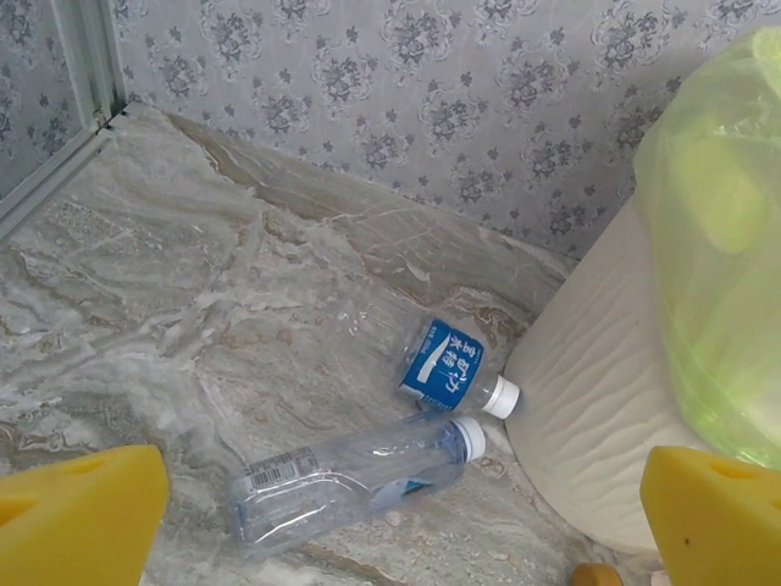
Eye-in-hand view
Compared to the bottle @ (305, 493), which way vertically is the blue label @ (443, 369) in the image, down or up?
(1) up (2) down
(1)
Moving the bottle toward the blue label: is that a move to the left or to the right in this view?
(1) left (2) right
(2)
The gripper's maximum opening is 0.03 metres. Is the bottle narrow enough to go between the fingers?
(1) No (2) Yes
(1)
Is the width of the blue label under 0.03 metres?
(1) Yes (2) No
(2)
